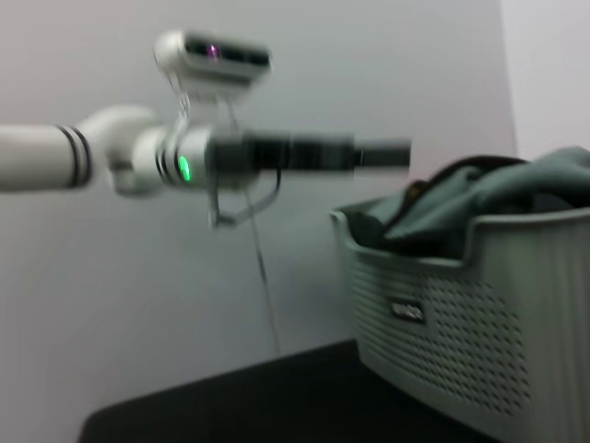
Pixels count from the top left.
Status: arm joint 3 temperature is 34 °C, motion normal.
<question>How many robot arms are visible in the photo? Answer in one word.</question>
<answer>One</answer>
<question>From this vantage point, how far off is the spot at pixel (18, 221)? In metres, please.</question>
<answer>0.661 m</answer>
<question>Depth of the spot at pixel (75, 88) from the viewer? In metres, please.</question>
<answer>0.650 m</answer>
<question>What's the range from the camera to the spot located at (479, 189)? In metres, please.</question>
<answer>0.459 m</answer>
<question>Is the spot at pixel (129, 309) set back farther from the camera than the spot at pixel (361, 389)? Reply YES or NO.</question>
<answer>YES</answer>
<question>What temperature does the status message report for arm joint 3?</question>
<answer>The status message reports 34 °C for arm joint 3.</answer>
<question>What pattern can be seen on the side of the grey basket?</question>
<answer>The side of the basket is covered in rows of small holes.</answer>
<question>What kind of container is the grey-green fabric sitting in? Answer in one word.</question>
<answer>Basket</answer>
